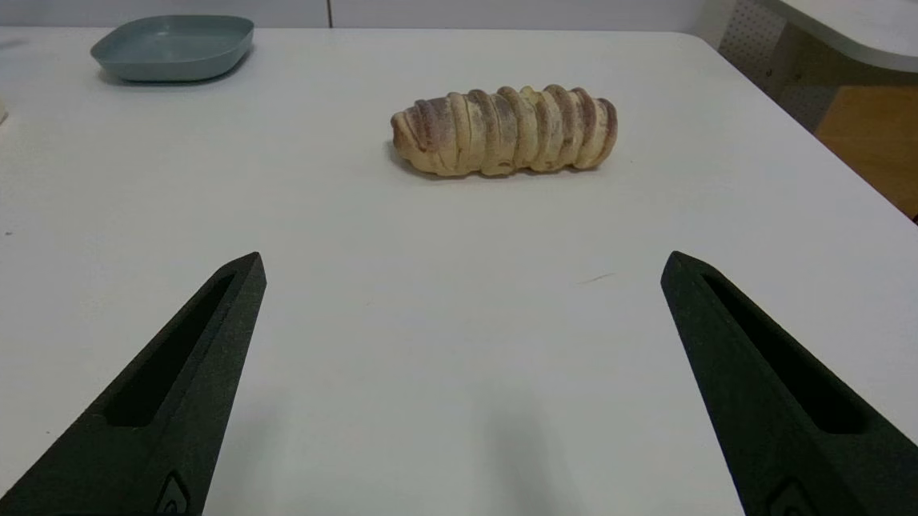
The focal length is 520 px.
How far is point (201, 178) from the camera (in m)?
0.345
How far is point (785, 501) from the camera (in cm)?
7.4
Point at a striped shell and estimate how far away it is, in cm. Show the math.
Location: (543, 130)
Opposite edges: (393, 138), (616, 122)
Size in the image = sqrt((616 - 393)**2 + (138 - 122)**2) = 224 px
Real size ~ 14.4 cm
Distance = focal length * real size / size in the image = 520 * 14.4 / 224 = 33.4 cm
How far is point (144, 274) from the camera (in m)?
0.276
